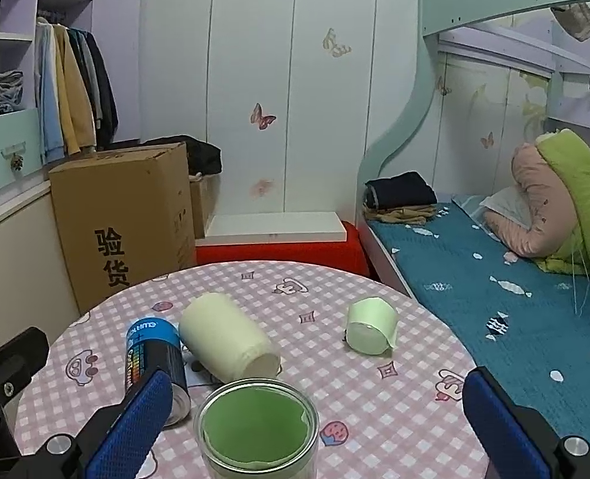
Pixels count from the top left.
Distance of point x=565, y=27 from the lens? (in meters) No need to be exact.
0.68 m
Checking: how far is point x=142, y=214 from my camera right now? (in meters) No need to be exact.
1.10 m
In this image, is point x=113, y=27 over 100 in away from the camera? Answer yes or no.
No
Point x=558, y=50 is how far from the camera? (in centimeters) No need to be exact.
119 cm
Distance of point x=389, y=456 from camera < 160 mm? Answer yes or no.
No
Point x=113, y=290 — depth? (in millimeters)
1196 mm
